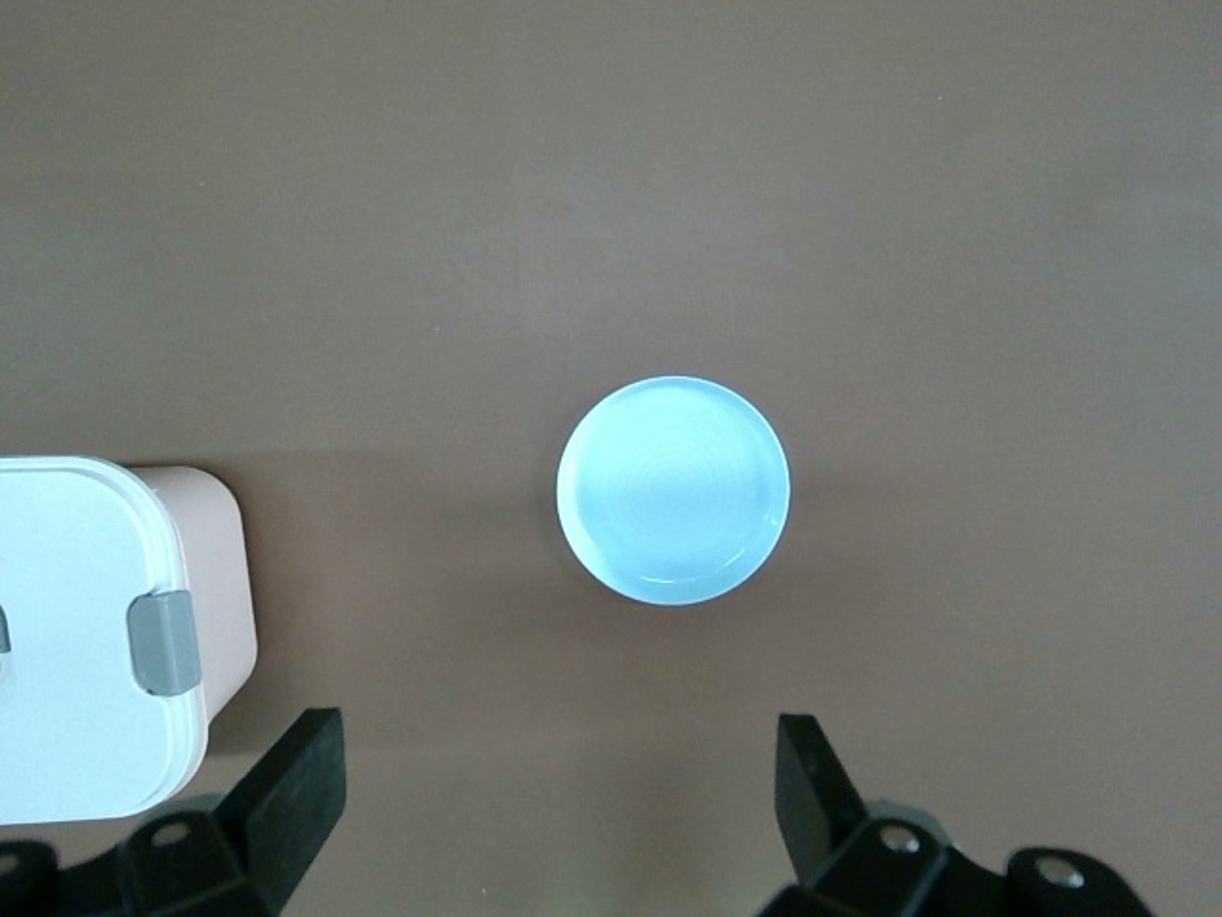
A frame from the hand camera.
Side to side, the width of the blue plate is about nineteen centimetres.
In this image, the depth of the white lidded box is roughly forty-six centimetres.
